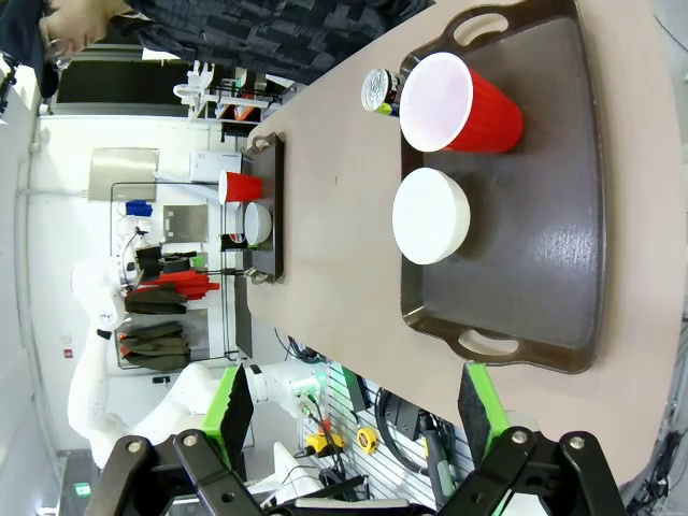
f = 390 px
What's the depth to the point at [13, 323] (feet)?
9.3 feet
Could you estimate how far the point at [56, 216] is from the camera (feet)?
11.5 feet
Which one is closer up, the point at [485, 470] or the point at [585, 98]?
the point at [485, 470]
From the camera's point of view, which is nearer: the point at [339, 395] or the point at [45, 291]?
the point at [339, 395]
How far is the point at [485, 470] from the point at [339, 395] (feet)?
3.3 feet
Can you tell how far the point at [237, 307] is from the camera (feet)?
14.9 feet
